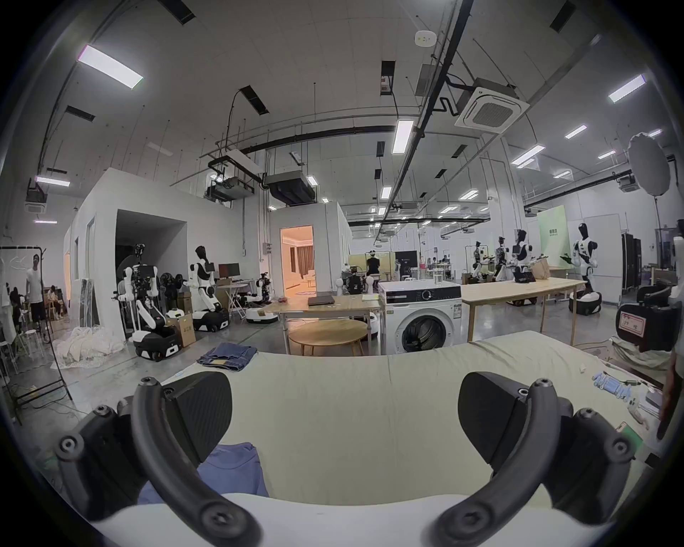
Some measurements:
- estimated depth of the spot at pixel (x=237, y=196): 17.4 feet
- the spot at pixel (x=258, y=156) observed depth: 17.1 feet
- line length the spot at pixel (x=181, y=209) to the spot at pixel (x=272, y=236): 10.4 feet
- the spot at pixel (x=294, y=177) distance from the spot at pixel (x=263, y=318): 11.6 feet
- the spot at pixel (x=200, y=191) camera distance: 15.3 feet
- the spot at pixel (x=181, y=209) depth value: 11.8 feet
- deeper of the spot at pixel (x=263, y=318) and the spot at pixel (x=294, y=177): The spot at pixel (x=294, y=177)
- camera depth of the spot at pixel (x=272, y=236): 21.0 feet
